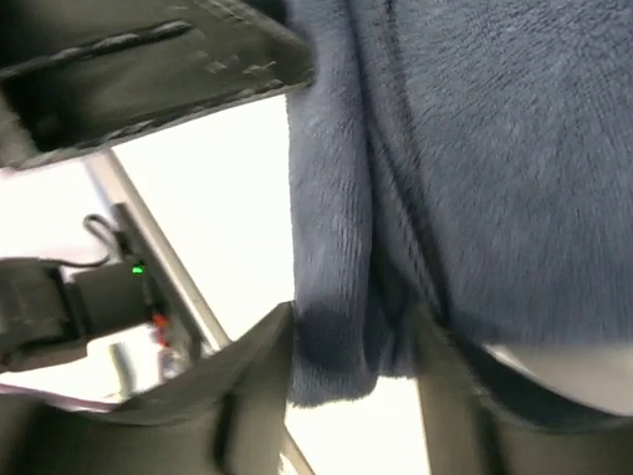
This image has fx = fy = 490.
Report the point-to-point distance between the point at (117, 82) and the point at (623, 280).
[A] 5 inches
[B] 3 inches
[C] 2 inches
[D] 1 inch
A
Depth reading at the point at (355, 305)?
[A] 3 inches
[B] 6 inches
B
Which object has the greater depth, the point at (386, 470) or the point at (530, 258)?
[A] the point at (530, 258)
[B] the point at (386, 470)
B
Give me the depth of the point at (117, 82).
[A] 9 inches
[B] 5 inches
B
